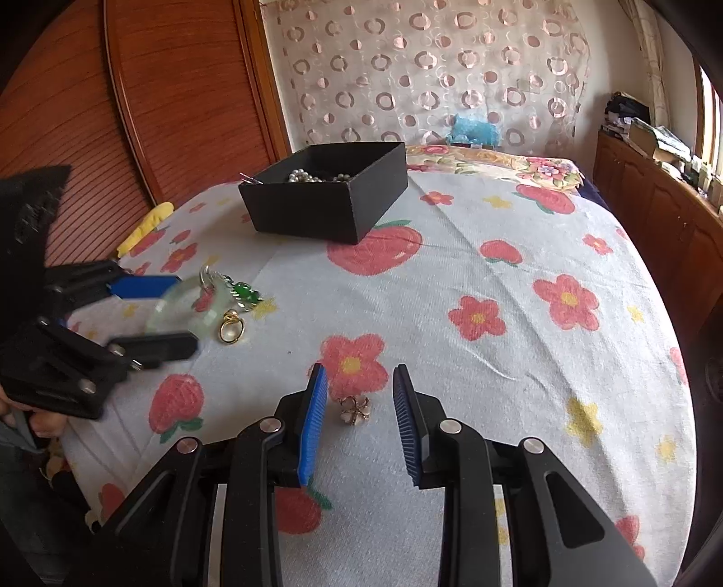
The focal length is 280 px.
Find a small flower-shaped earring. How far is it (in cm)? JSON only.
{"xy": [357, 410], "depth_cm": 12.4}
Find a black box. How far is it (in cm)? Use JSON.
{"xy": [342, 211], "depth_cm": 20.6}
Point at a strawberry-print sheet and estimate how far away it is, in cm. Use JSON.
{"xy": [520, 308], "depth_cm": 15.7}
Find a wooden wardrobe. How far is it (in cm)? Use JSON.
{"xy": [174, 133], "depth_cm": 70.6}
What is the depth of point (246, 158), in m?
1.10
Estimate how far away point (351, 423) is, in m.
0.12
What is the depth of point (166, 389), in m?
0.15
